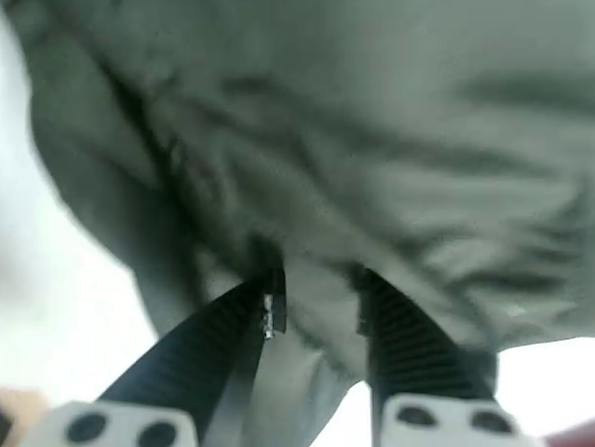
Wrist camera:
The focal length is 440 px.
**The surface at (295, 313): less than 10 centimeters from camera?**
no

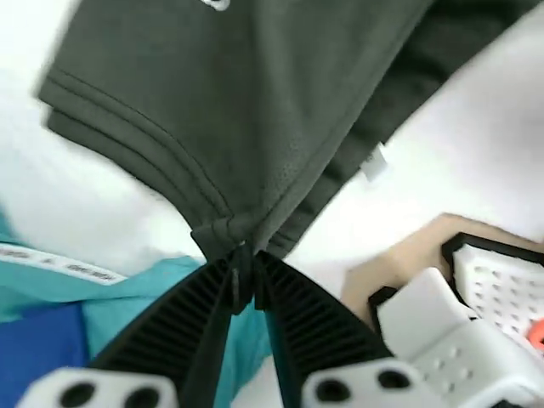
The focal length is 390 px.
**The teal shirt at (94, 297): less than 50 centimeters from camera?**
yes

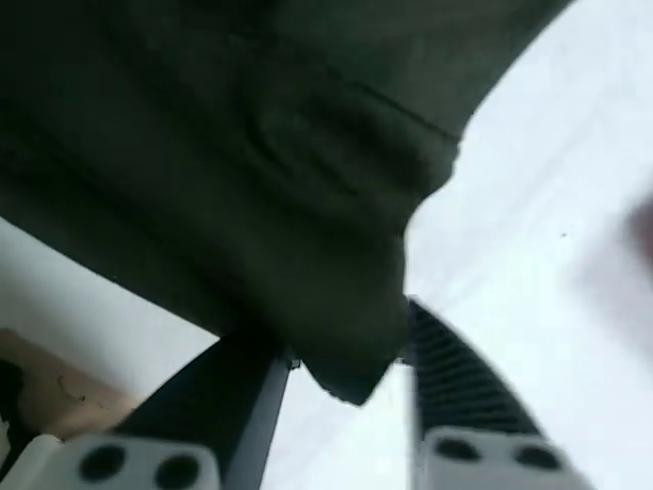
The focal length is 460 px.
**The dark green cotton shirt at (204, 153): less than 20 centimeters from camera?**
yes

